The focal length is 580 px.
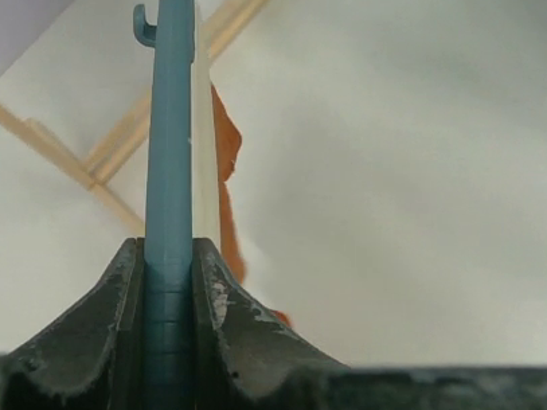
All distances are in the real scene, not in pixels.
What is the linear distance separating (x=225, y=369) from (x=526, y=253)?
0.481 meters

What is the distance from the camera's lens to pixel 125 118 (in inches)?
24.29

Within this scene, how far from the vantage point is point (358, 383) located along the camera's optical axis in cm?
3.5

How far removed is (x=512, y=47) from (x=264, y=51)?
0.239 m

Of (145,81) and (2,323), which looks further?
(145,81)

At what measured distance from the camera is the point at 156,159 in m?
0.138

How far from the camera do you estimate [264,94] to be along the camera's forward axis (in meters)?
0.615

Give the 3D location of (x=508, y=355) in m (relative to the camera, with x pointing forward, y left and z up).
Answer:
(0.481, -0.175, -0.113)

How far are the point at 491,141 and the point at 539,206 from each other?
0.224 ft

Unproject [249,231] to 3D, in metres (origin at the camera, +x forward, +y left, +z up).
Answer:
(0.564, 0.025, -0.025)

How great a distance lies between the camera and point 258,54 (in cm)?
63.4

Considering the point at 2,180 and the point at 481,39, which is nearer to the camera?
the point at 481,39

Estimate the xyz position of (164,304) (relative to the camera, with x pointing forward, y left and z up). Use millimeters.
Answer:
(119, 23, -21)

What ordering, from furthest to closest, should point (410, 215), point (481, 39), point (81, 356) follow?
point (481, 39) → point (410, 215) → point (81, 356)

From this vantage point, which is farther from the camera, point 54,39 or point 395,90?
point 54,39

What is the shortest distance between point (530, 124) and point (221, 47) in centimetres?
31.5

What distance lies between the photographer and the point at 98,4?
725 mm

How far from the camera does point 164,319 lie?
118mm

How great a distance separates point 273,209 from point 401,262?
0.409 feet

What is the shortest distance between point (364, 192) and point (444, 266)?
0.304ft

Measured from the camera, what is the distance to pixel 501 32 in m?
0.576

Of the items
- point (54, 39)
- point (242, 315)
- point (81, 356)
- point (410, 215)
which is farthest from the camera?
point (54, 39)

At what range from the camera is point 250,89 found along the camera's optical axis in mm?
621
